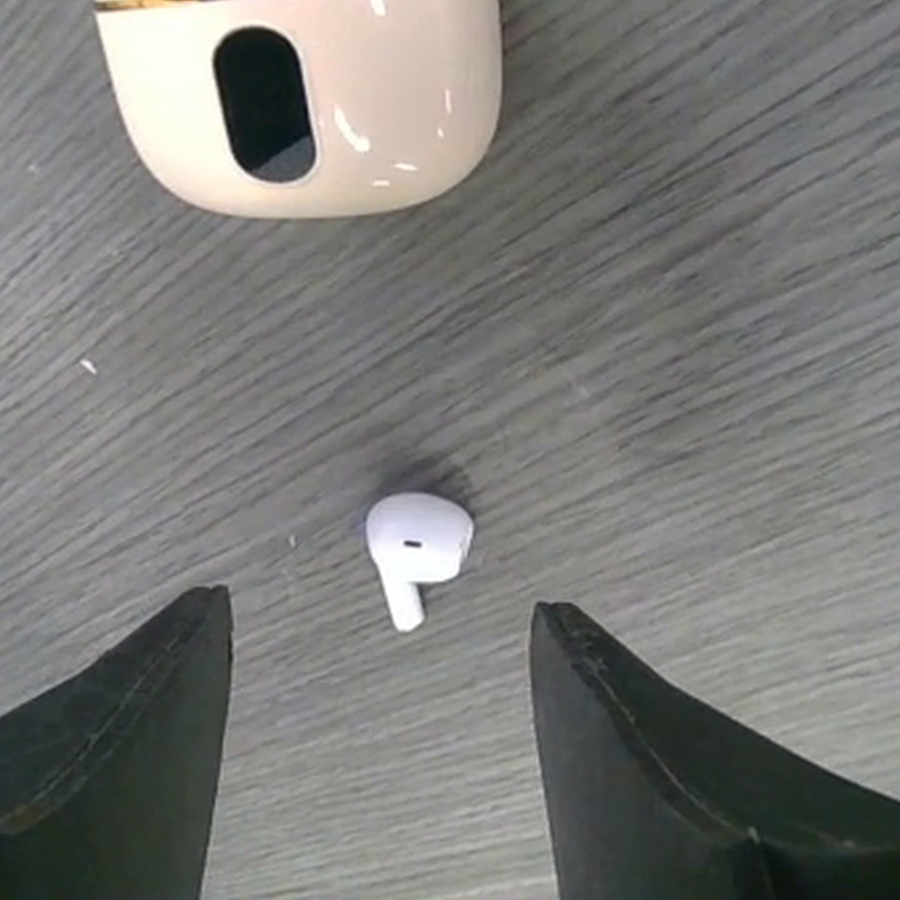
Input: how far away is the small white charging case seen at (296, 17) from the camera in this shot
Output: That's 12.1 centimeters.
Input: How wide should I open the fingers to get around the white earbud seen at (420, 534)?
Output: 1.5 centimeters
